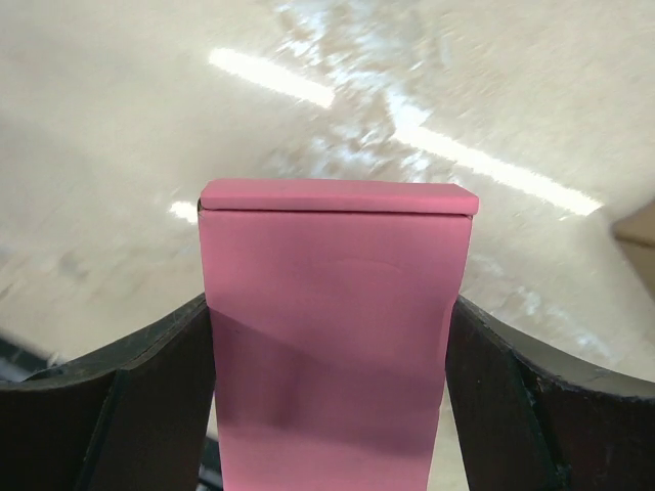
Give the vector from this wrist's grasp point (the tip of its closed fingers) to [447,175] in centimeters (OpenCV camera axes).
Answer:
(6.4, -6.0, 7.4)

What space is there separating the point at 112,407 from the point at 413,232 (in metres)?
0.09

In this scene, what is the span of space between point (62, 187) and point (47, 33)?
0.09 meters

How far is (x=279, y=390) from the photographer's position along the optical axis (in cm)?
13.6

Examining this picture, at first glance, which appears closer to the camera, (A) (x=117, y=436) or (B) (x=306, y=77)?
(A) (x=117, y=436)

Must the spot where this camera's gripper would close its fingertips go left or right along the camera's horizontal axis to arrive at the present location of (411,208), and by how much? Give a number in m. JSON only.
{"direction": "right", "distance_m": 0.023}

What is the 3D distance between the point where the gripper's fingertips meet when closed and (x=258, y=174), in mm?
119

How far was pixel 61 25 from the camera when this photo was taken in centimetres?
24.4

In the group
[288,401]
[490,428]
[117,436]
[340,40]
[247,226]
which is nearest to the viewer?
[117,436]

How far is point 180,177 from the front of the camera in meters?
0.25

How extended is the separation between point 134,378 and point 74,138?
0.24 meters

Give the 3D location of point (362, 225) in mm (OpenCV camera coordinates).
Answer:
(8, -8, 117)

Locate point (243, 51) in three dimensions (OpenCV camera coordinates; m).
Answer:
(-0.053, -0.115, 0.230)

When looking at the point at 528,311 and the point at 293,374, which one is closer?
the point at 293,374

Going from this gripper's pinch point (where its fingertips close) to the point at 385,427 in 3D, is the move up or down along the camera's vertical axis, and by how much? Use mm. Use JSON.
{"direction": "down", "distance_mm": 45}

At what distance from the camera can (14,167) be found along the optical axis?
0.867 feet

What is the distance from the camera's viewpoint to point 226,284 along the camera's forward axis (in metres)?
0.12

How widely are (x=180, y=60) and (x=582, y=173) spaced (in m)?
0.24

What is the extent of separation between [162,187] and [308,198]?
17.0cm

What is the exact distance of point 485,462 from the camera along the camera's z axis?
0.10 m

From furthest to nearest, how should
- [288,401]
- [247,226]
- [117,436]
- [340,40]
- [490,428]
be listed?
[340,40] > [288,401] > [247,226] > [490,428] > [117,436]

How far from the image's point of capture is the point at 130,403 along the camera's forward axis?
7.5 cm

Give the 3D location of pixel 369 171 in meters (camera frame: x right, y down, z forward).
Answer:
(0.020, -0.046, 0.229)

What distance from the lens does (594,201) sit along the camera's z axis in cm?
21.3

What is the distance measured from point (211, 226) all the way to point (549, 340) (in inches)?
7.96

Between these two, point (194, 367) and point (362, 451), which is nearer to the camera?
point (194, 367)

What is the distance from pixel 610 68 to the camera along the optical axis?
0.20 metres
